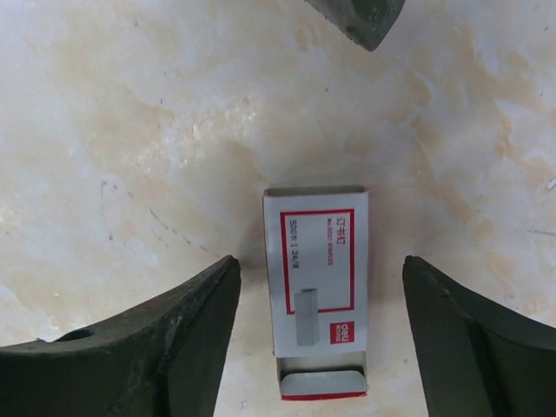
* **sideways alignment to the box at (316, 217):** Left: 0.2 centimeters
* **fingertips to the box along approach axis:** 0.6 centimeters
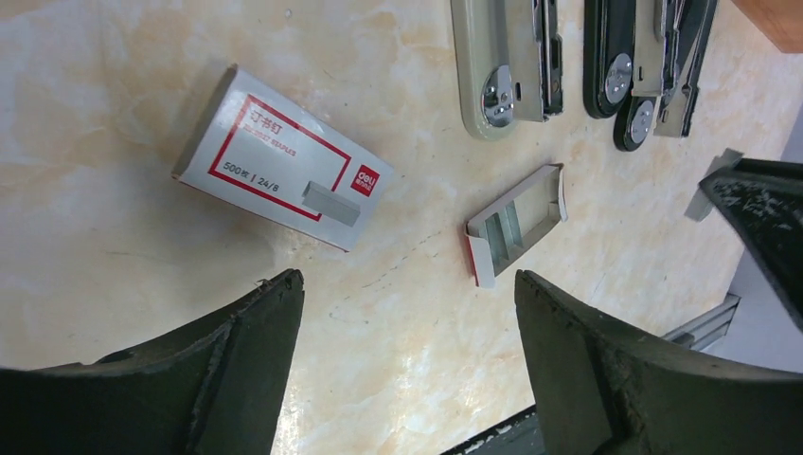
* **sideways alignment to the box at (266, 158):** Left: 4.6 centimeters
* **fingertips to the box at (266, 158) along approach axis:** 2.0 centimeters
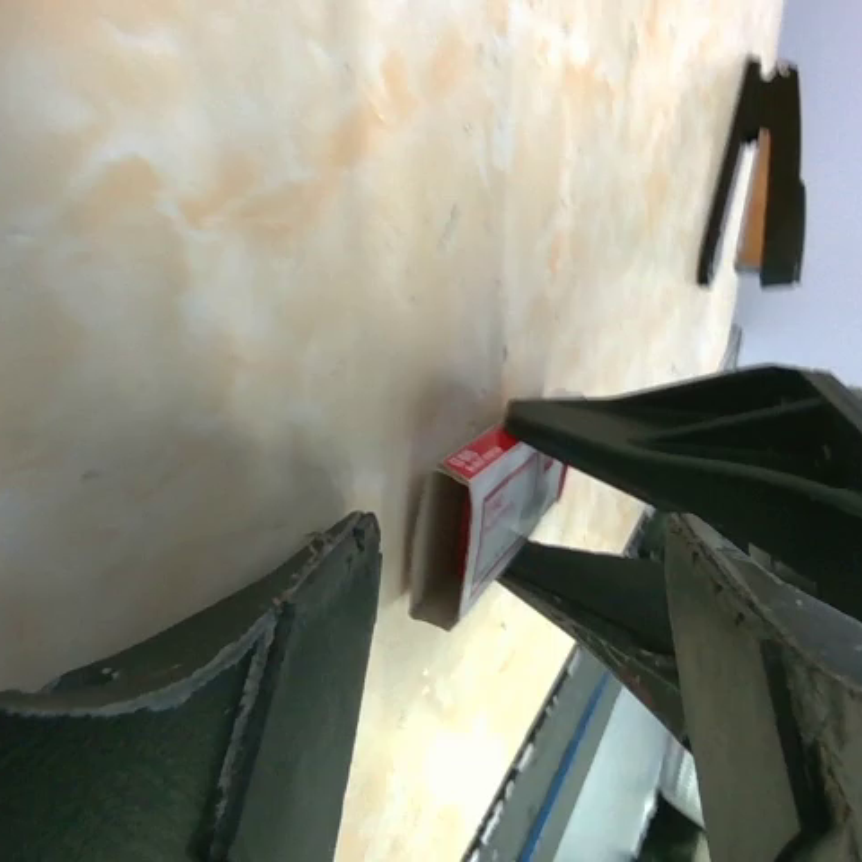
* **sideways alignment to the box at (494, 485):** Left: 0.6 centimeters
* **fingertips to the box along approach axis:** 2.8 centimeters
